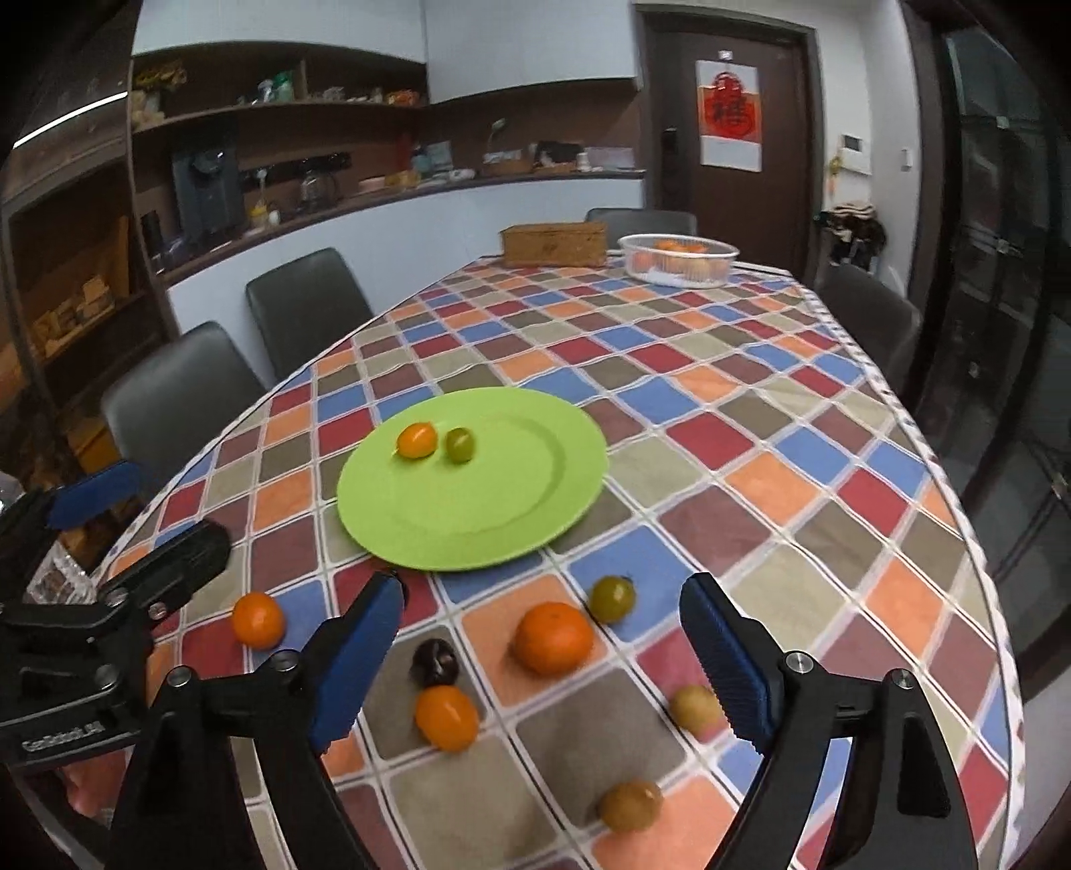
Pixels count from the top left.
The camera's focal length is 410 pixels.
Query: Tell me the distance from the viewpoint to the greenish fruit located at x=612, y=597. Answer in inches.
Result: 8.6 in
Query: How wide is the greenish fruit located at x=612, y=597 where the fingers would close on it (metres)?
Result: 0.028 m
